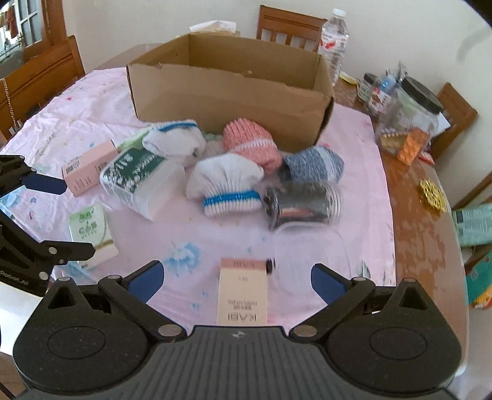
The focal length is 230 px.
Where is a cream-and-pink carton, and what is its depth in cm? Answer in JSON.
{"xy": [242, 292], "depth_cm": 18.1}
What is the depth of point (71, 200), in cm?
24.1
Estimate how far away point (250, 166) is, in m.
0.23
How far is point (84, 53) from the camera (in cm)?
129.9
